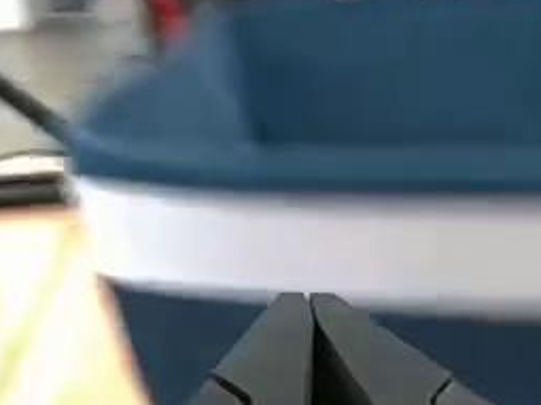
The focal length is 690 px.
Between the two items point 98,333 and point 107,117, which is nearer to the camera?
point 107,117

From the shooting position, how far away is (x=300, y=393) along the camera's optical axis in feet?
0.233

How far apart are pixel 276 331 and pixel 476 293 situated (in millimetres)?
72

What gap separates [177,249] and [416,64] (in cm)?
19.2

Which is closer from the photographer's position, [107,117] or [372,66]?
[107,117]

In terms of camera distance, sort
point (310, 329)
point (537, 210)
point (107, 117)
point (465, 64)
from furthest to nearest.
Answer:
point (465, 64) > point (107, 117) > point (537, 210) > point (310, 329)

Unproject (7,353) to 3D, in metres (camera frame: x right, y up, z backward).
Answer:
(-0.207, -0.118, -0.529)

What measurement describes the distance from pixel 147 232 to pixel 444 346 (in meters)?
0.071

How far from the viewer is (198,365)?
174mm

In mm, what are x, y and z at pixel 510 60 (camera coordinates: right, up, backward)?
(105, 63, -308)

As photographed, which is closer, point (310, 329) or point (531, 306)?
point (310, 329)

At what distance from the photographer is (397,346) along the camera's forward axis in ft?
0.276

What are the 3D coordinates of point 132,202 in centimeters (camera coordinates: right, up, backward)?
(-3.2, 0.0, -15.6)

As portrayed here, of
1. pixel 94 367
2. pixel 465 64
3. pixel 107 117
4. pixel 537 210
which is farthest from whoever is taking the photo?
pixel 94 367

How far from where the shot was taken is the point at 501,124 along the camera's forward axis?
31.5 centimetres

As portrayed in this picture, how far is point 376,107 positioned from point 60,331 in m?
0.355

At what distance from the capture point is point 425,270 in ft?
0.480

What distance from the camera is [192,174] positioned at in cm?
14.9

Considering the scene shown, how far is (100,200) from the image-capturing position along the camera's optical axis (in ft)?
0.526

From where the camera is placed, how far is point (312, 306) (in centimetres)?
9.9

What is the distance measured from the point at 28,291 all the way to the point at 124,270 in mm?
487

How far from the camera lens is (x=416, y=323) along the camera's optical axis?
5.99 inches

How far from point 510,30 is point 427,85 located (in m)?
0.042
